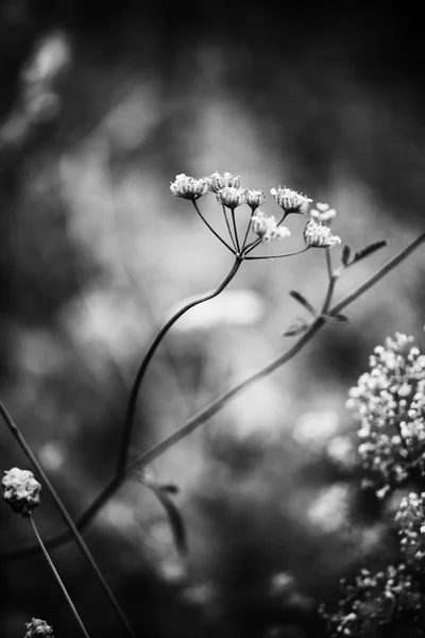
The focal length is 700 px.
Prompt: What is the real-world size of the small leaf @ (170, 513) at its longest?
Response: 2.0 centimeters

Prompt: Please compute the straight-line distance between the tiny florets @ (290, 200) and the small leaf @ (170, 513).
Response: 8.1 centimeters

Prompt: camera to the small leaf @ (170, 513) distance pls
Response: 16.5 centimeters

